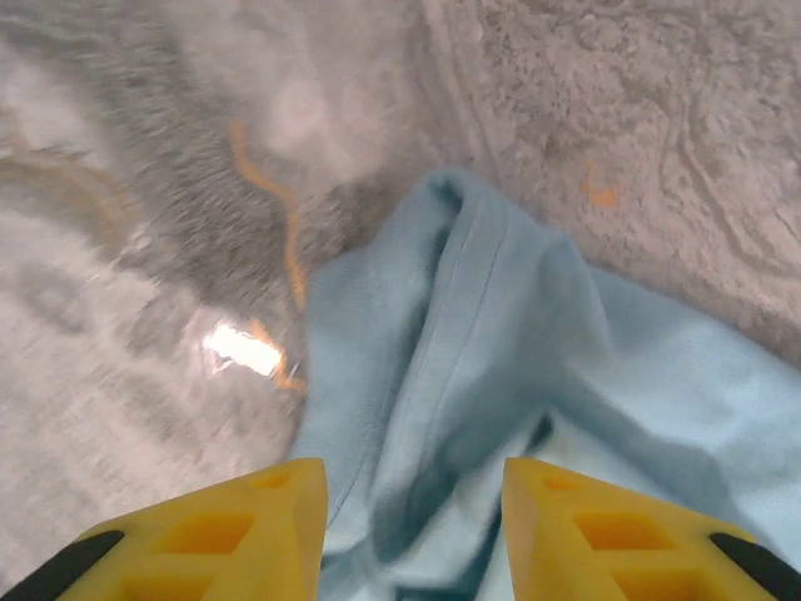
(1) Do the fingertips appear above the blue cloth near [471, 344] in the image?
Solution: No.
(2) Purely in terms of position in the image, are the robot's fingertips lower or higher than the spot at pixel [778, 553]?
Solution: Higher.
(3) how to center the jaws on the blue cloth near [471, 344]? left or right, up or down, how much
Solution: 0.012 m to the right; 0.018 m up.
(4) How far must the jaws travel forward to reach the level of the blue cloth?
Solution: 0.022 m.
